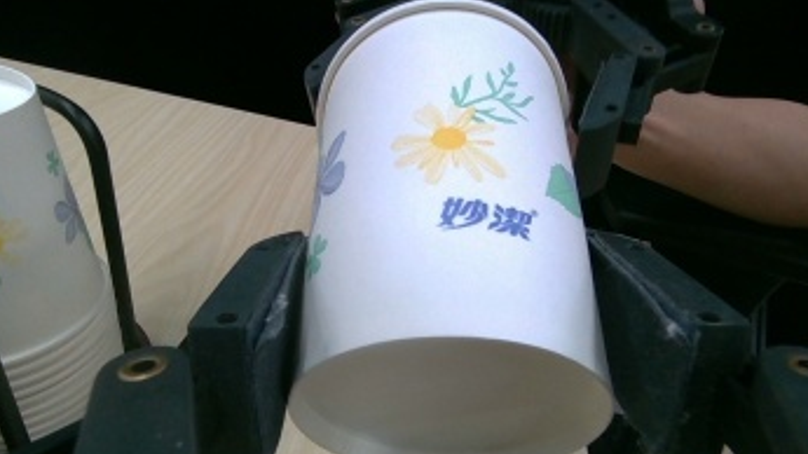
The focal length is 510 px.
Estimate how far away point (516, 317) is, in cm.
6.4
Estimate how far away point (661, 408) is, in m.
0.070
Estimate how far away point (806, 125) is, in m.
0.315
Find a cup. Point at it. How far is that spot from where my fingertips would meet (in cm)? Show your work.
Where the fingertips would meet: pixel (439, 270), depth ≈ 11.4 cm
Cup: pixel (450, 246), depth ≈ 6.7 cm
Forward = object depth - fingertip depth = 6.7 - 11.4 = -4.7 cm
Right of the fingertips ≈ -0.2 cm
Down from the fingertips ≈ -0.6 cm
Straight-line distance = sqrt(forward^2 + right^2 + down^2) = sqrt((-4.7)^2 + (-0.2)^2 + (-0.6)^2) = 4.7 cm
